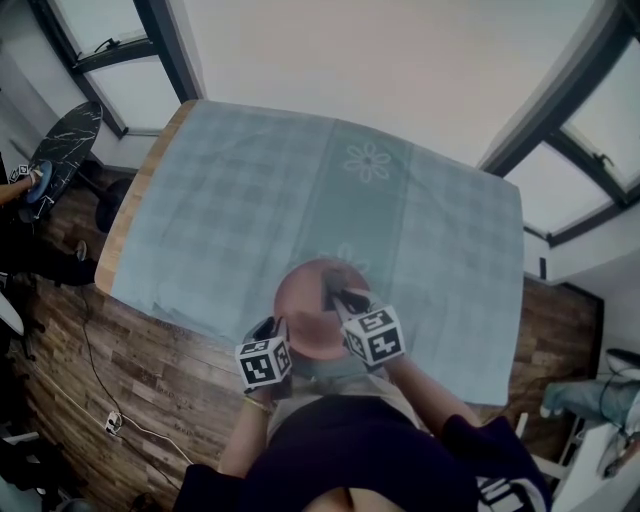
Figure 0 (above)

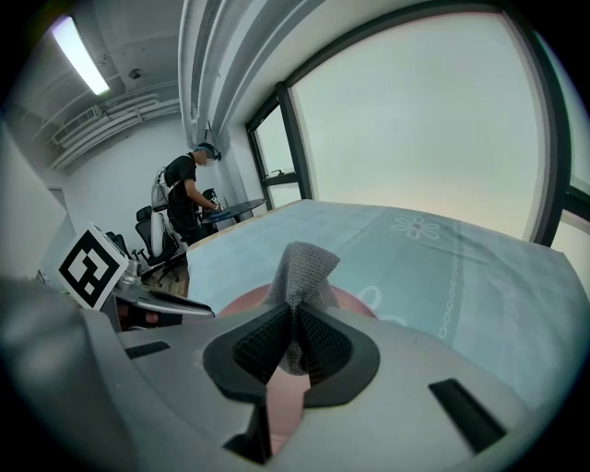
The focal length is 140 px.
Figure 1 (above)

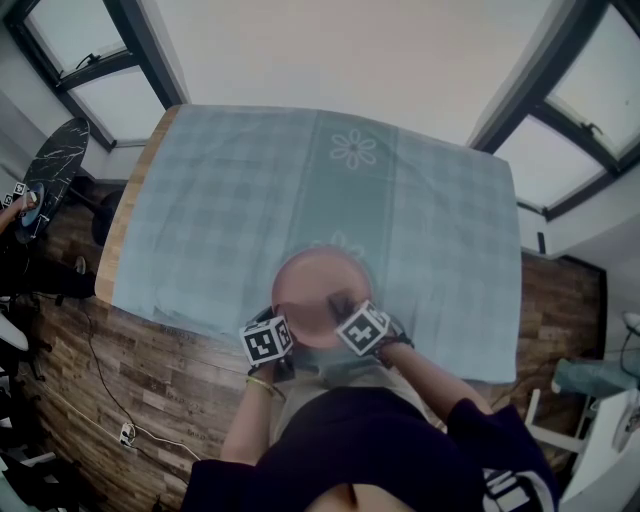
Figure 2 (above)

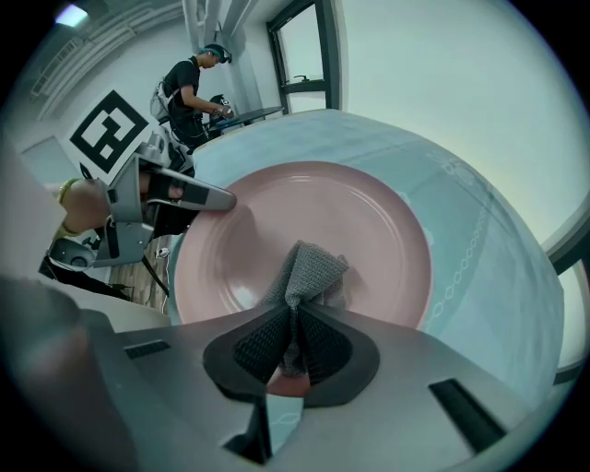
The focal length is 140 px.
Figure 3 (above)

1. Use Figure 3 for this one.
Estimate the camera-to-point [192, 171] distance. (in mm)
2089
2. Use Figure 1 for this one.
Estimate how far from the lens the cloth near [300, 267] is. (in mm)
110
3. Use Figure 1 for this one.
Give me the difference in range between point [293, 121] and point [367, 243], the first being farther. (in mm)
708
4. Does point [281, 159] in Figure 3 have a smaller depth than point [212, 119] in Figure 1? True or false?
True.
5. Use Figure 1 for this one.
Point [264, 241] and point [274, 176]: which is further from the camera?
point [274, 176]
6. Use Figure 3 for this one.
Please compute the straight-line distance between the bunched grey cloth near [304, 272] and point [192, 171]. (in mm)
2978
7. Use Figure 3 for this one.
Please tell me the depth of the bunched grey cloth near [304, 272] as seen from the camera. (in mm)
110
